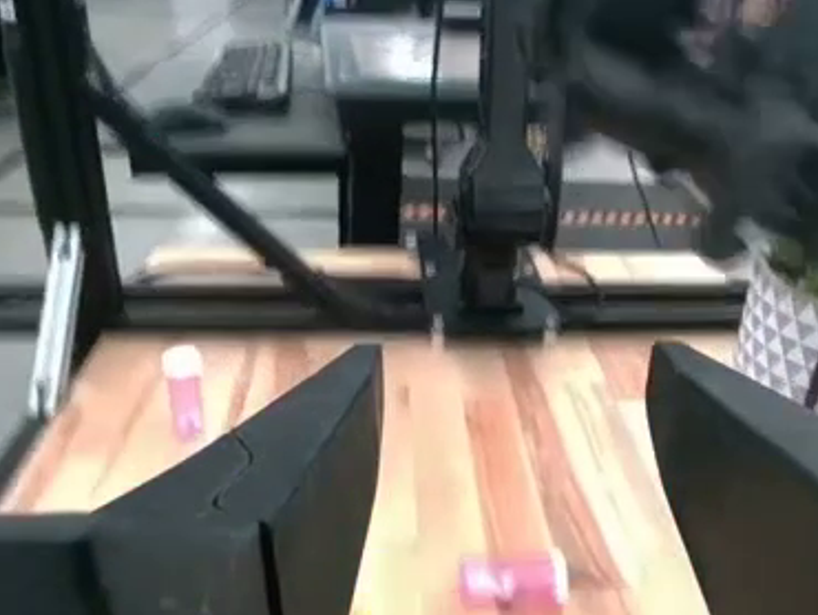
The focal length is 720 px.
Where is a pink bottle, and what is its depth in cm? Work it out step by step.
Location: (180, 357)
Opposite edges: (182, 346), (182, 439)
Size in the image = 439 − 346 = 93 px
True size ≈ 7.4 cm
Depth = focal length × true size ÷ size in the image = 720 × 7.4 ÷ 93 = 57.3 cm
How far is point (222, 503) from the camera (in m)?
0.060
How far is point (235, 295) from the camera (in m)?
0.731
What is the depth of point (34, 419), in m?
0.560
